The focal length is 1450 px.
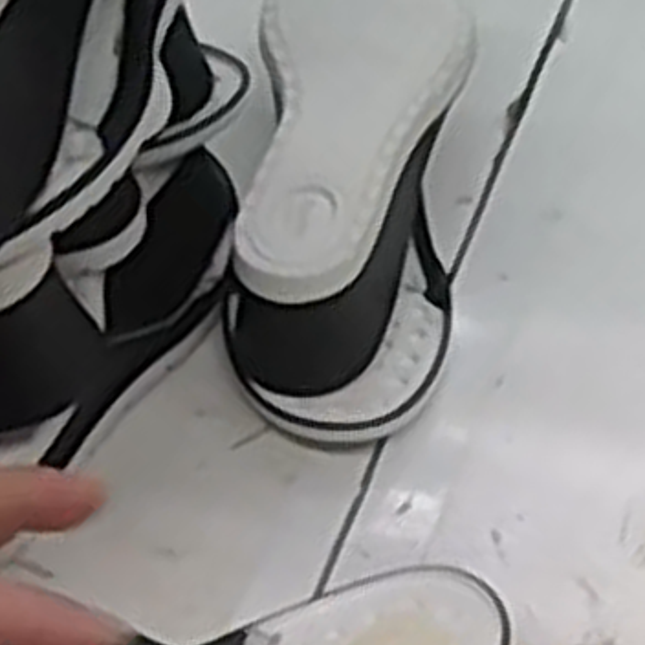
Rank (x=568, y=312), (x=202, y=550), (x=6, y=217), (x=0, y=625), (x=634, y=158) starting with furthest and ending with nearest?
(x=634, y=158) → (x=568, y=312) → (x=202, y=550) → (x=6, y=217) → (x=0, y=625)

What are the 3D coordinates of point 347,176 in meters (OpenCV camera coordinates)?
(0.009, -0.053, 0.538)

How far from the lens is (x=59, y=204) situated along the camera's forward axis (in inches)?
16.57

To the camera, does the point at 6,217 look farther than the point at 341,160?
No

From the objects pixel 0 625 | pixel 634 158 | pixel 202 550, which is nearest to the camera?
pixel 0 625

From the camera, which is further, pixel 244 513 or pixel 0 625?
pixel 244 513

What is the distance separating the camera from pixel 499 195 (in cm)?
63.1

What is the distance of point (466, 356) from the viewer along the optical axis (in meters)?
0.56

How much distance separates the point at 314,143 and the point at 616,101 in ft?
0.63

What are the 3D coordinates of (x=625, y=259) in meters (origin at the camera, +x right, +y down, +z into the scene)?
(0.125, -0.026, 0.595)

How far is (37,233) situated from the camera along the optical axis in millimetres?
417

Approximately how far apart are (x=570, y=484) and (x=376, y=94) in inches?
6.64

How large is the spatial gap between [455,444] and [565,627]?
0.296 ft

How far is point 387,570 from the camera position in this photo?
49.8cm

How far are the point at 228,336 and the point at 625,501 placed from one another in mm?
166

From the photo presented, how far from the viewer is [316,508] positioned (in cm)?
52.6

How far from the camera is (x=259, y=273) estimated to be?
1.666 feet

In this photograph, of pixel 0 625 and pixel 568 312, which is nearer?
pixel 0 625

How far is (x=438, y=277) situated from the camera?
1.931ft

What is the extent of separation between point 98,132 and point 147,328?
0.13 m

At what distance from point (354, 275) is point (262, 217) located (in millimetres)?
39

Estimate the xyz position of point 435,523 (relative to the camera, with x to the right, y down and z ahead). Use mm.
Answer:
(40, 71, 510)

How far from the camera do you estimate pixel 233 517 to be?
526 mm
